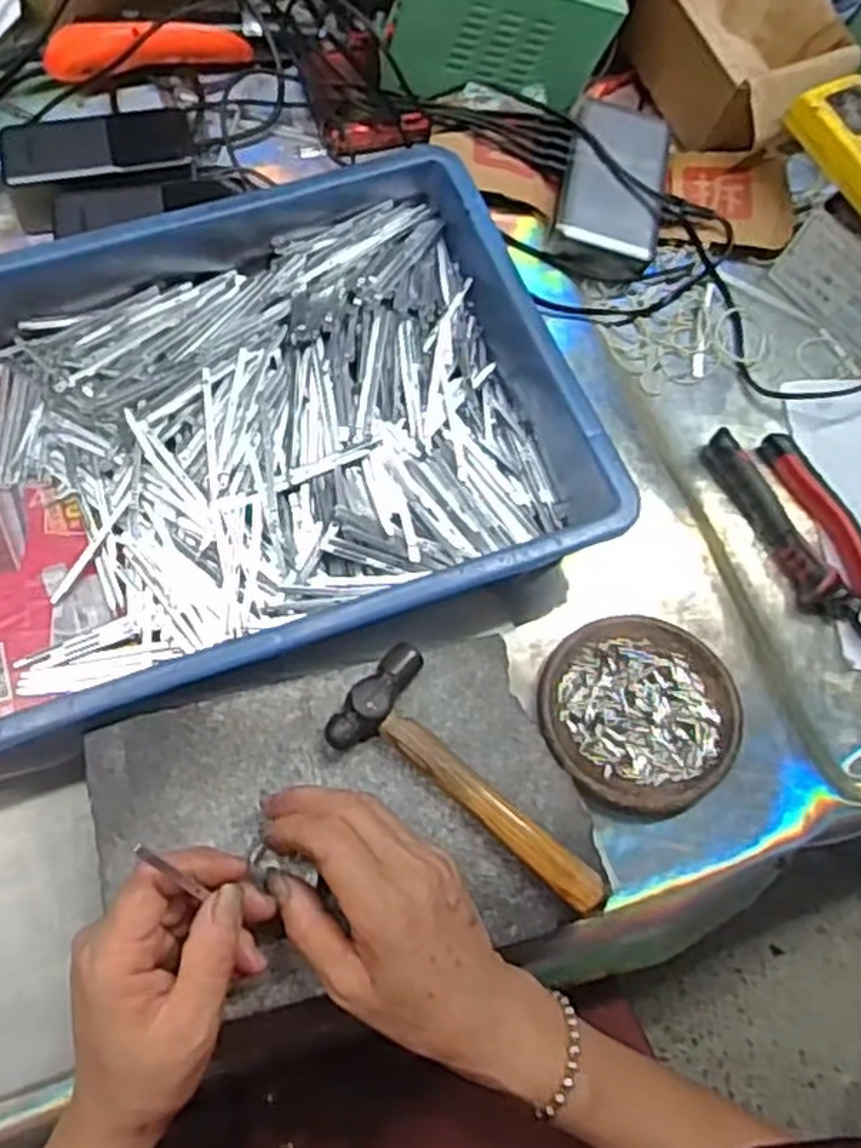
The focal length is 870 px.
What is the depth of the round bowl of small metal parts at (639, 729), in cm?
52.7
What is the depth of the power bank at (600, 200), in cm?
65.0
